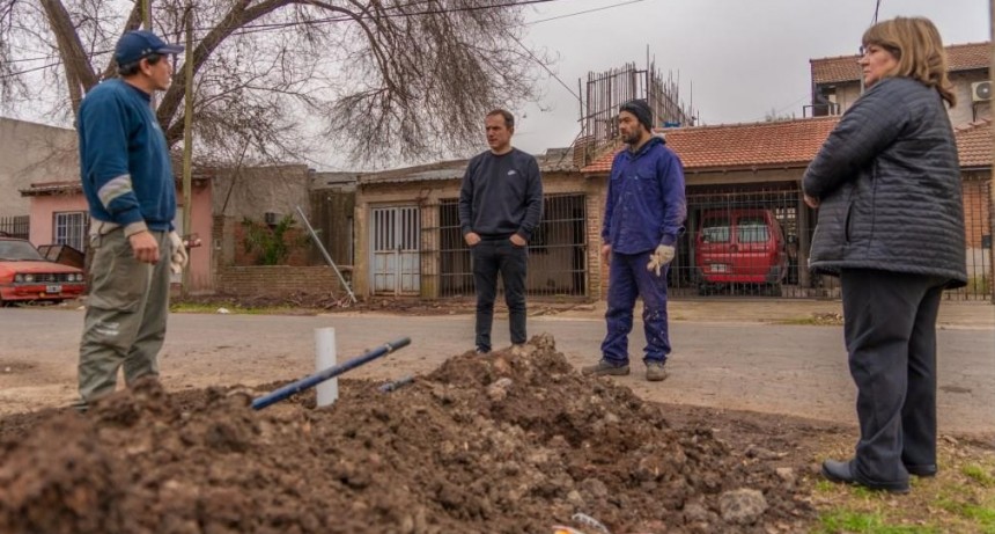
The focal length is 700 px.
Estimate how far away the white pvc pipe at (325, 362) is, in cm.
309.2
